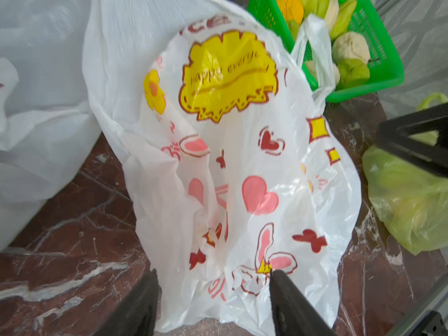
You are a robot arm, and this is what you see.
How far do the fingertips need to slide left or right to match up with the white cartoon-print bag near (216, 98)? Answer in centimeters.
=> 0.2 cm to the right
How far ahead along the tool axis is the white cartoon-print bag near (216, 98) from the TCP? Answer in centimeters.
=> 9.9 cm
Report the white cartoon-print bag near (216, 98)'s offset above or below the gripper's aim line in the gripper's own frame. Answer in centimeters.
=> 6.7 cm up
